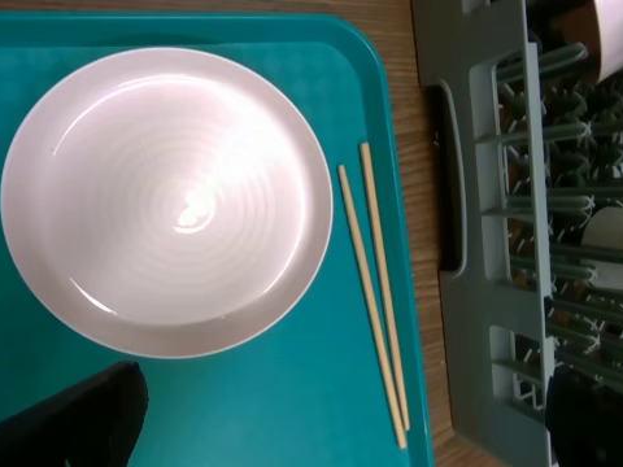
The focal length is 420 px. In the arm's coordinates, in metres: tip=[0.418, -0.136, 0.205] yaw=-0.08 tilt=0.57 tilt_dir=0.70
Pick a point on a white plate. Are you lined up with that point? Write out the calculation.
White plate: pixel (166, 187)
Going straight down, the gripper lands at: (219, 267)
Gap right in the picture: about -0.031 m
Gap up in the picture: about 0.051 m
Picture right, in the arm's axes = (cos(yaw), sin(yaw)) = (cos(-0.08), sin(-0.08)) = (0.997, -0.080)
Picture up, in the arm's axes = (-sin(yaw), cos(yaw)) = (0.080, 0.997)
Move = gap right * picture right + gap up * picture up = -0.031 * (0.997, -0.080) + 0.051 * (0.080, 0.997) = (-0.027, 0.053) m
New position = tip + move = (0.418, -0.136) + (-0.027, 0.053) = (0.391, -0.083) m
Distance to move = sqrt((-0.027)^2 + 0.053^2) = 0.059 m
Lined up (within 0.02 m)? 0.059 >= 0.02, so no
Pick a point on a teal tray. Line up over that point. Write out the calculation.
Teal tray: pixel (275, 402)
Going straight down, the gripper lands at: (219, 267)
Gap right in the picture: about 0.040 m
Gap up in the picture: about -0.102 m
Picture right, in the arm's axes = (cos(yaw), sin(yaw)) = (cos(-0.08), sin(-0.08)) = (0.997, -0.080)
Picture up, in the arm's axes = (-sin(yaw), cos(yaw)) = (0.080, 0.997)
Move = gap right * picture right + gap up * picture up = 0.040 * (0.997, -0.080) + (-0.102) * (0.080, 0.997) = (0.032, -0.105) m
New position = tip + move = (0.418, -0.136) + (0.032, -0.105) = (0.450, -0.241) m
Distance to move = sqrt(0.032^2 + (-0.105)^2) = 0.110 m
Lined up before moving (within 0.02 m)? 0.110 >= 0.02, so no
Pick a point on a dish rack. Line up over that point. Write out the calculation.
Dish rack: pixel (556, 151)
Going straight down, the gripper lands at: (219, 267)
Gap right in the picture: about 0.298 m
Gap up in the picture: about 0.094 m
Picture right, in the arm's axes = (cos(yaw), sin(yaw)) = (cos(-0.08), sin(-0.08)) = (0.997, -0.080)
Picture up, in the arm's axes = (-sin(yaw), cos(yaw)) = (0.080, 0.997)
Move = gap right * picture right + gap up * picture up = 0.298 * (0.997, -0.080) + 0.094 * (0.080, 0.997) = (0.305, 0.070) m
New position = tip + move = (0.418, -0.136) + (0.305, 0.070) = (0.723, -0.066) m
Distance to move = sqrt(0.305^2 + 0.070^2) = 0.313 m
Lined up before moving (within 0.02 m)? 0.313 >= 0.02, so no
